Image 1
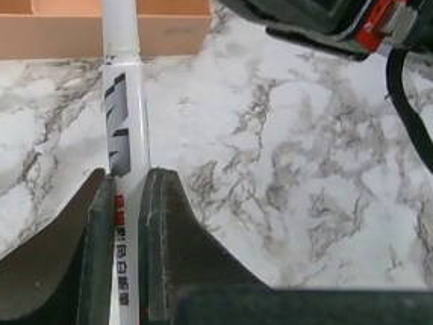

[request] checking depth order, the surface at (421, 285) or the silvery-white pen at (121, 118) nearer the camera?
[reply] silvery-white pen at (121, 118)
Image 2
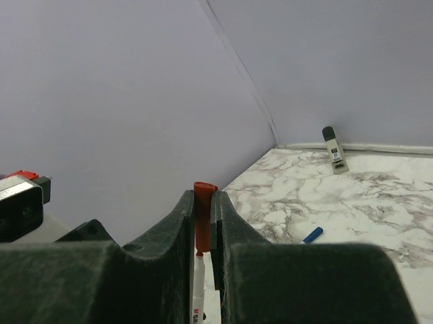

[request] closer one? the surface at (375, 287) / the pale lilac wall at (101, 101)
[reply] surface at (375, 287)
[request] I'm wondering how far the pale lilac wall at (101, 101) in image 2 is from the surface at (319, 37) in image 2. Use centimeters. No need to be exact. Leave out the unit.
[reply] 53
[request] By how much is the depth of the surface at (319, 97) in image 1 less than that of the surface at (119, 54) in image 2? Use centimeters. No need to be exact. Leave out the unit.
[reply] 11
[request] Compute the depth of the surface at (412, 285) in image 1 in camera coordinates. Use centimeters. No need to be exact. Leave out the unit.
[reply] 43
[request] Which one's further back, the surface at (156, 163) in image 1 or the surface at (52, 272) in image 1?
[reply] surface at (156, 163) in image 1
